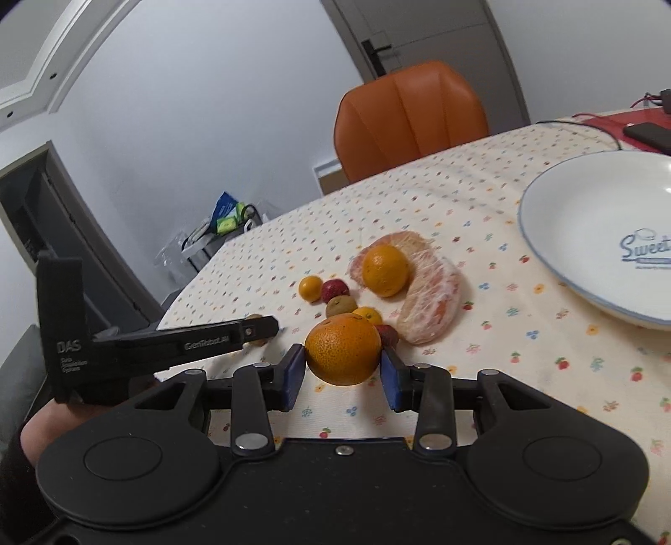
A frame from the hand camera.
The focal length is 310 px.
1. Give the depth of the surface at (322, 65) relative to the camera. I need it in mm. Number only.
1481
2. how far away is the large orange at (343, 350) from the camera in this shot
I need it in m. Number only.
0.122
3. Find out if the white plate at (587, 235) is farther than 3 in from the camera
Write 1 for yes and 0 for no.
1
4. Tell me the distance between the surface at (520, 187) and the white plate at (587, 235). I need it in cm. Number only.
12.1
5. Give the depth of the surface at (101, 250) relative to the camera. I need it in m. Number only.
2.186
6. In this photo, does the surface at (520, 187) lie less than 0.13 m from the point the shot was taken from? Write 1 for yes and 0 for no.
0
